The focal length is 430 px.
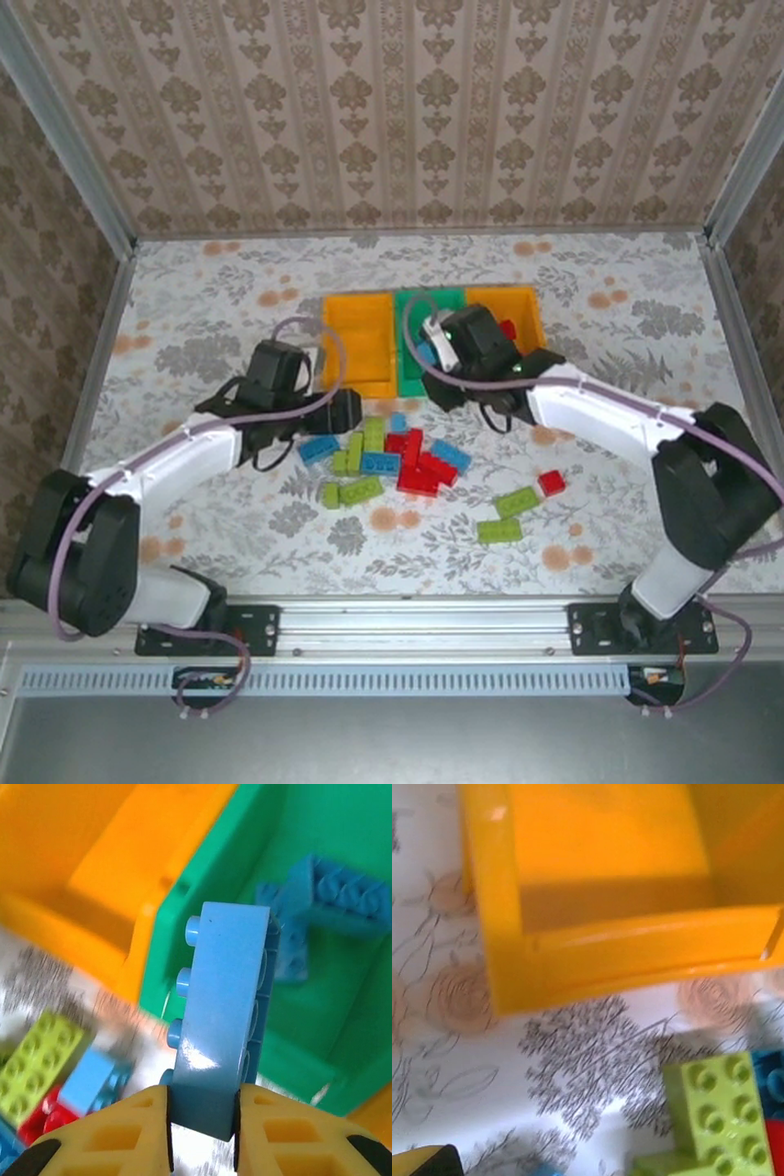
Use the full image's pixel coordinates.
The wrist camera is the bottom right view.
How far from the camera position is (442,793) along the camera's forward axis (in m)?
0.175

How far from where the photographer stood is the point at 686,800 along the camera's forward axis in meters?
0.203

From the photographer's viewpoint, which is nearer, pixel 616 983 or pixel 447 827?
pixel 616 983

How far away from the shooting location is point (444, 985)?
6.33 inches

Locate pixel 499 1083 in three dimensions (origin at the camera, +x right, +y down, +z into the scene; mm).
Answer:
(-33, 38, 158)

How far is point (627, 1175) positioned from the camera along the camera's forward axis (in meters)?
0.163

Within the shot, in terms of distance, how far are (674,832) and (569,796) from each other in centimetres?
5.0

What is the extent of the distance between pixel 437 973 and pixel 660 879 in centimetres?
10.1

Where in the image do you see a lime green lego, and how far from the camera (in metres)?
(725, 1133), 0.156 metres

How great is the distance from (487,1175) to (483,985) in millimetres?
69

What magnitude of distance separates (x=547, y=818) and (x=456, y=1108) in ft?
0.392

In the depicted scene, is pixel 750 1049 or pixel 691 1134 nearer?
pixel 691 1134

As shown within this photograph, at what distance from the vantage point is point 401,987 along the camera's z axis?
15.7 centimetres

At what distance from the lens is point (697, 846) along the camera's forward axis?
19.9 centimetres

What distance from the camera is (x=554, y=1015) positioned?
0.554 ft

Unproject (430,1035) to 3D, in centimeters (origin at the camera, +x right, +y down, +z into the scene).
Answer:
(-5.6, 2.0, 15.6)

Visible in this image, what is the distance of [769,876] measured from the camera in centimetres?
16.3

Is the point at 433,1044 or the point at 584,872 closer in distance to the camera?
the point at 433,1044
